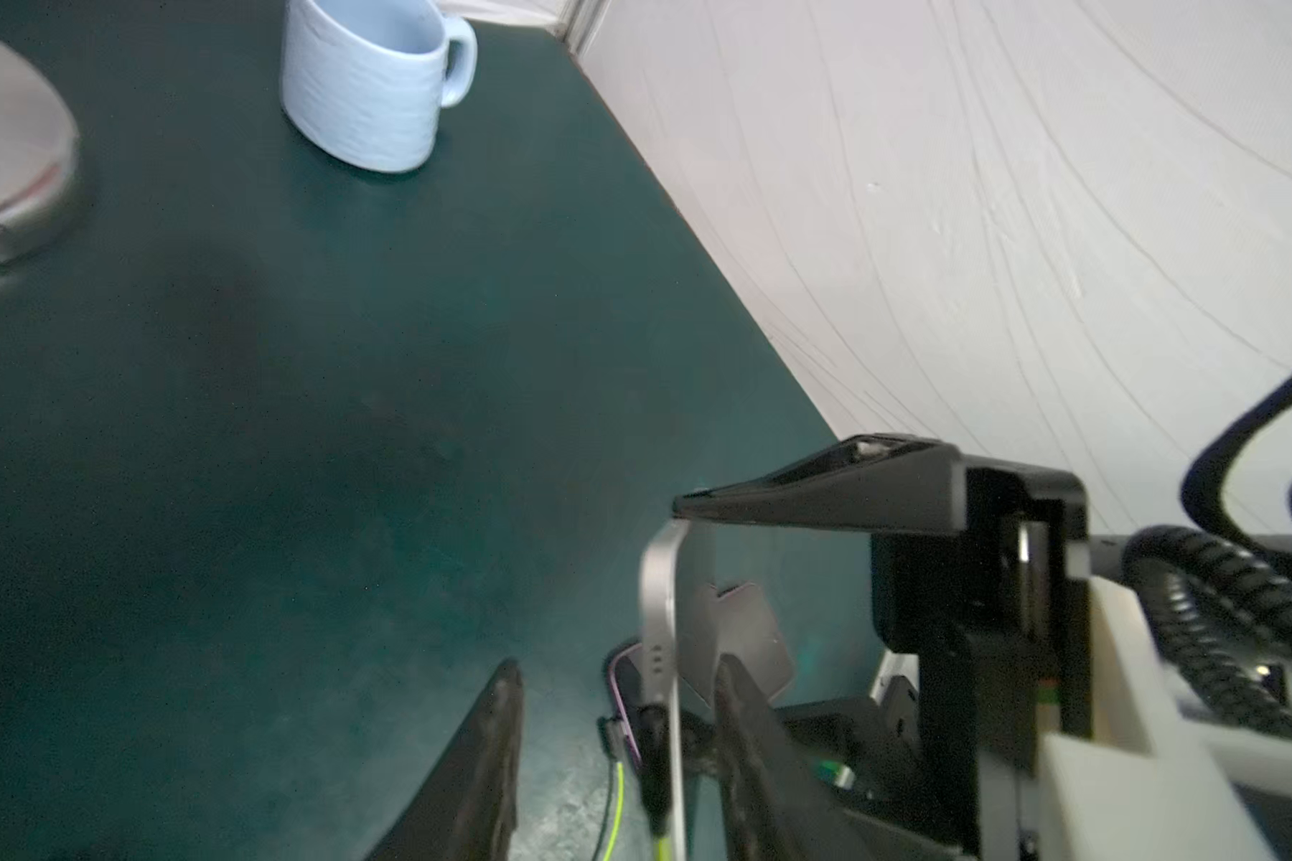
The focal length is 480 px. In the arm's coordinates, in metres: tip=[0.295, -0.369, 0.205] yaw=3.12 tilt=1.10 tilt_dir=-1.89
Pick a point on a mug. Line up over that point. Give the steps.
Mug: at (368, 76)
Where the gripper would land: (420, 714)
Gap right in the picture ≈ -0.111 m
Gap up in the picture ≈ 0.323 m
Picture right, in the arm's axes = (cos(yaw), sin(yaw)) = (cos(3.12), sin(3.12)) = (-1.000, 0.022)
Picture up, in the arm's axes = (-sin(yaw), cos(yaw)) = (-0.022, -1.000)
Move = gap right · picture right + gap up · picture up = -0.111 · (-1.000, 0.022) + 0.323 · (-0.022, -1.000) = (0.104, -0.325) m
Target = tip + move = (0.295, -0.369) + (0.104, -0.325) = (0.399, -0.694) m
Length of the move = √(0.104² + (-0.325)²) = 0.341 m
Already lined up (within 0.02 m)? 0.341 ≥ 0.02, so no
